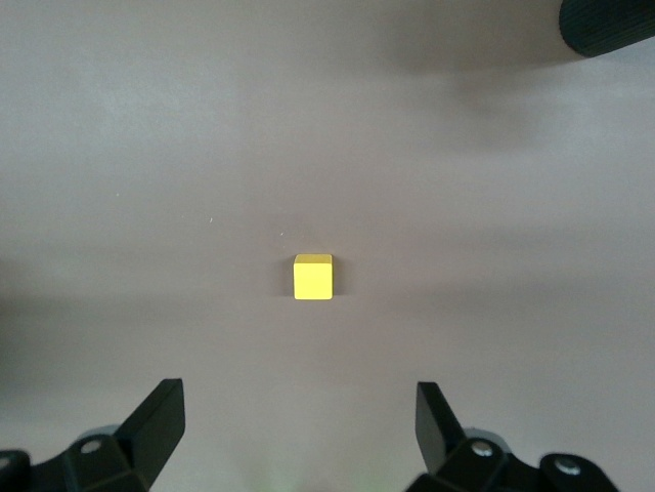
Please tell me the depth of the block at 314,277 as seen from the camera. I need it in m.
Roughly 0.507m.
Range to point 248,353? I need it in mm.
Roughly 593mm.
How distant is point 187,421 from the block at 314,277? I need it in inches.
Roughly 13.1in.
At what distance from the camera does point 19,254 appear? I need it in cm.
Roughly 55.8cm.
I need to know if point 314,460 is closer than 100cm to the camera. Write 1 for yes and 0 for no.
1
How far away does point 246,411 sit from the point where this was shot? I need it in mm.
Roughly 617mm.
